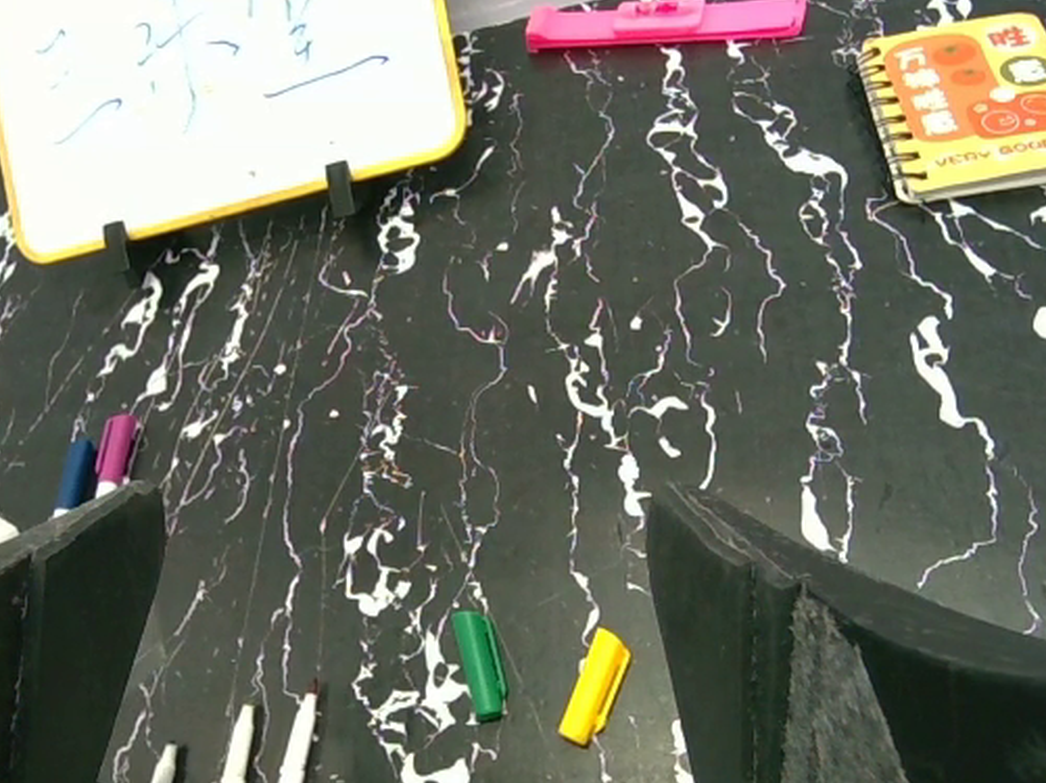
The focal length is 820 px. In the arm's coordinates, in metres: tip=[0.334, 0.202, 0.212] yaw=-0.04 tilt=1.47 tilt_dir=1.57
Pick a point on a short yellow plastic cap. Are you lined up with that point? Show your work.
Short yellow plastic cap: at (596, 685)
Going straight down, the gripper lands at: (595, 717)
Gap right in the picture ≈ 0.002 m
Gap up in the picture ≈ 0.010 m
Picture right, in the arm's axes = (cos(yaw), sin(yaw)) = (cos(-0.04), sin(-0.04)) = (0.999, -0.040)
Picture up, in the arm's axes = (-sin(yaw), cos(yaw)) = (0.040, 0.999)
Move = gap right × picture right + gap up × picture up = 0.002 × (0.999, -0.040) + 0.010 × (0.040, 0.999) = (0.002, 0.010) m
Goal = tip + move = (0.334, 0.202) + (0.002, 0.010) = (0.336, 0.212) m
Distance to move = √(0.002² + 0.010²) = 0.010 m
Lined up (within 0.02 m)? 0.010 < 0.02, so yes
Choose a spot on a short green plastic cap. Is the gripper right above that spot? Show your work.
Short green plastic cap: at (479, 662)
Going straight down, the gripper lands at: (595, 717)
Gap right in the picture ≈ -0.043 m
Gap up in the picture ≈ 0.023 m
Picture right, in the arm's axes = (cos(yaw), sin(yaw)) = (cos(-0.04), sin(-0.04)) = (0.999, -0.040)
Picture up, in the arm's axes = (-sin(yaw), cos(yaw)) = (0.040, 0.999)
Move = gap right × picture right + gap up × picture up = -0.043 × (0.999, -0.040) + 0.023 × (0.040, 0.999) = (-0.042, 0.025) m
Goal = tip + move = (0.334, 0.202) + (-0.042, 0.025) = (0.292, 0.227) m
Distance to move = √((-0.042)² + 0.025²) = 0.049 m
Lined up (within 0.02 m)? 0.049 ≥ 0.02, so no
